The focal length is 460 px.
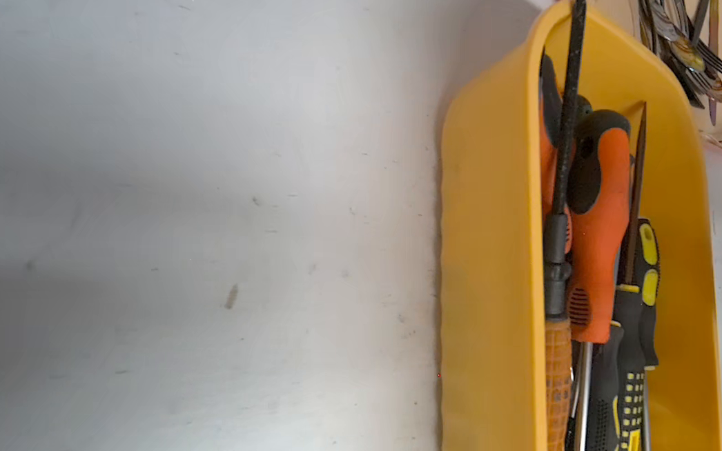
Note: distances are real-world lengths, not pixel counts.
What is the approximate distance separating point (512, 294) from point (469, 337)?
32mm

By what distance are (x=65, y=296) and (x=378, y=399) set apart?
0.350 ft

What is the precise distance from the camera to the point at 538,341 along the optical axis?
0.143 metres

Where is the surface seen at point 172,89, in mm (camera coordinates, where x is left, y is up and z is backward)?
(57, 39, -162)

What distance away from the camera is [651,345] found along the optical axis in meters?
0.234

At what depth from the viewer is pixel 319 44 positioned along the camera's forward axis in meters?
0.193

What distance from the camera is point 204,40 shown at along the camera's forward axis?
0.170 metres

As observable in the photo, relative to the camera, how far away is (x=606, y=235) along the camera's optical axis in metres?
0.194

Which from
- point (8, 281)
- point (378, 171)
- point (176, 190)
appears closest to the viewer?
point (8, 281)

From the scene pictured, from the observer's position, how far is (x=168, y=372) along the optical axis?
0.488 ft

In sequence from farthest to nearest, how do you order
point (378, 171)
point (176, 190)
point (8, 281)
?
1. point (378, 171)
2. point (176, 190)
3. point (8, 281)

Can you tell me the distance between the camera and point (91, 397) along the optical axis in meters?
0.138

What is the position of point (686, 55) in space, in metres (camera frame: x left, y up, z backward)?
(-0.272, 0.134, -0.358)

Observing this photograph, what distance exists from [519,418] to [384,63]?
14.7 cm

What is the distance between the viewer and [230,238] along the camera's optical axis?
0.538ft

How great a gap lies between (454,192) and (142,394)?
0.428ft

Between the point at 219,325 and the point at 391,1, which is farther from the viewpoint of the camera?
the point at 391,1

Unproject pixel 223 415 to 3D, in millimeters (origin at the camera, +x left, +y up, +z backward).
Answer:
(42, -57, -154)

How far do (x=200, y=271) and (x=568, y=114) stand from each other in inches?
5.79

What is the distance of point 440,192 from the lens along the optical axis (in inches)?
8.49

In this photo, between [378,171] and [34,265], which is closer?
[34,265]

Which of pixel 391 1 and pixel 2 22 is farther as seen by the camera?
pixel 391 1

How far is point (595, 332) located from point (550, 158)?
0.248 feet
